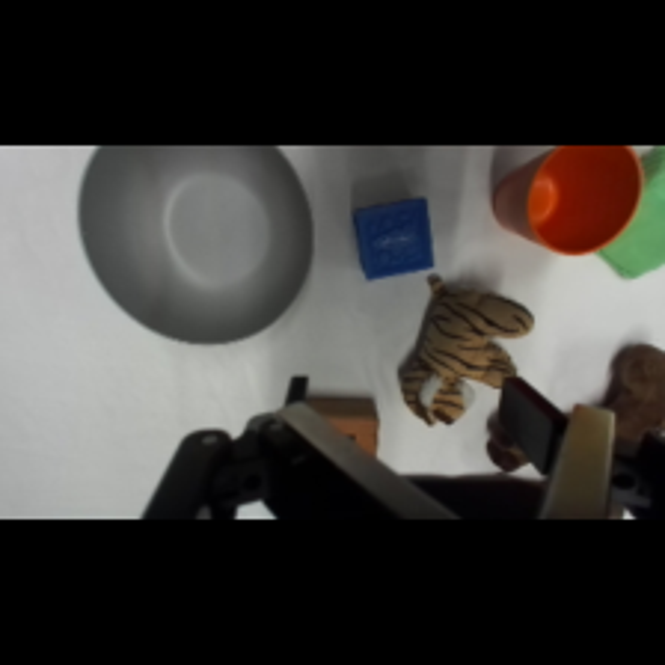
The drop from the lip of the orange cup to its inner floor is 8.0 centimetres.
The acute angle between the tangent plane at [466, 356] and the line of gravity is 81°.
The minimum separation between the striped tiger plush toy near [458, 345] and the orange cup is 4.6 centimetres.
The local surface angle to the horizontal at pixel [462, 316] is 52°.
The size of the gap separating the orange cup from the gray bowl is 15.7 centimetres.
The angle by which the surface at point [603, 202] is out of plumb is 8°.
